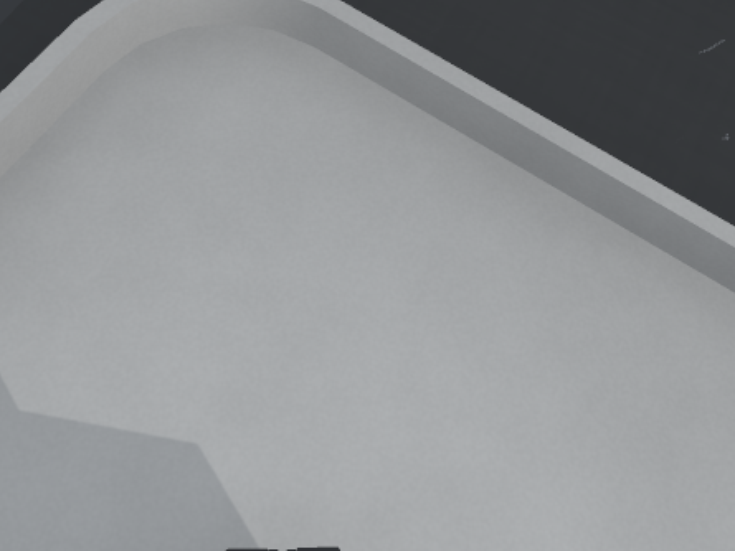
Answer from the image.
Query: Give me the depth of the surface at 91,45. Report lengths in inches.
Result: 5.3in.
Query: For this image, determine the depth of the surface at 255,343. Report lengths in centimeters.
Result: 12.7cm.
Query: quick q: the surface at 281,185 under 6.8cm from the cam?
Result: No.
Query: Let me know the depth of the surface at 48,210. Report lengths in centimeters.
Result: 13.1cm.
